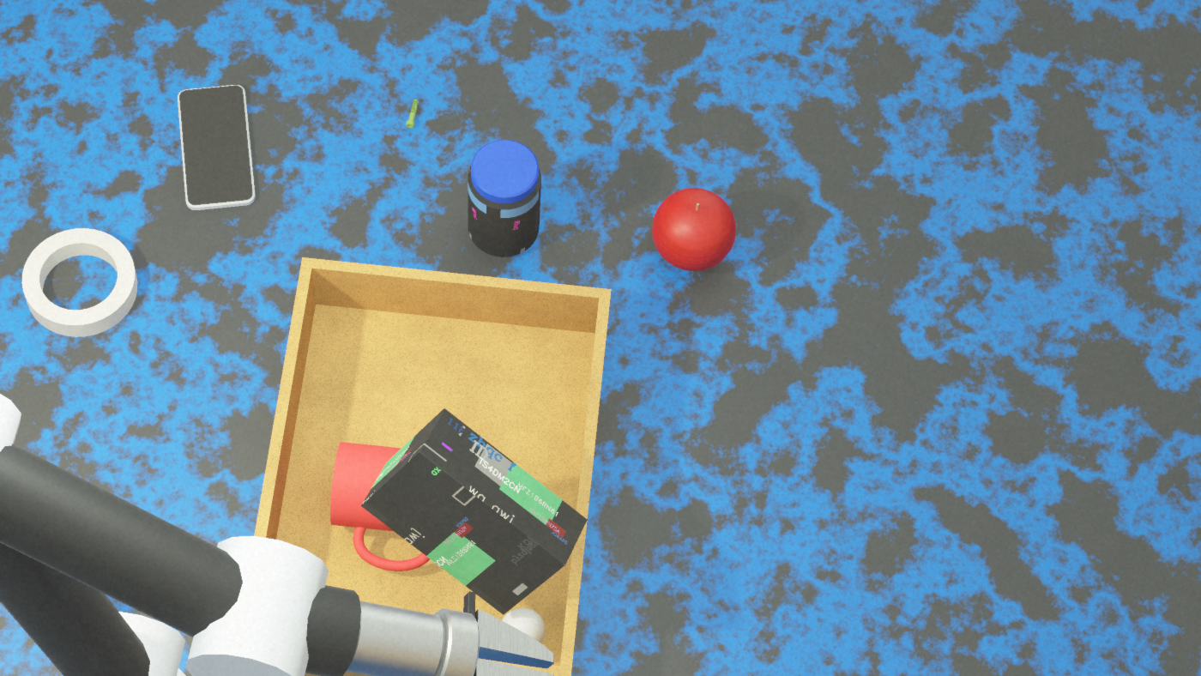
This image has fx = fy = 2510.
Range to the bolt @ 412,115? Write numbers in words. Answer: Two hundred fifty-eight centimetres
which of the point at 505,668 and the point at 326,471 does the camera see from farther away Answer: The point at 326,471
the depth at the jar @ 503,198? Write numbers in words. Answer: Two hundred forty-two centimetres
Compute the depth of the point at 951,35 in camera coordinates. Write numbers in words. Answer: Two hundred sixty-seven centimetres
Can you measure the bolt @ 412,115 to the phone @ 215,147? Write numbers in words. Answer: Twenty centimetres
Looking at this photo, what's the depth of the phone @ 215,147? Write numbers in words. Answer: Two hundred fifty-five centimetres
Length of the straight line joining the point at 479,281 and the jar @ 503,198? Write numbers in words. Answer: Eight centimetres
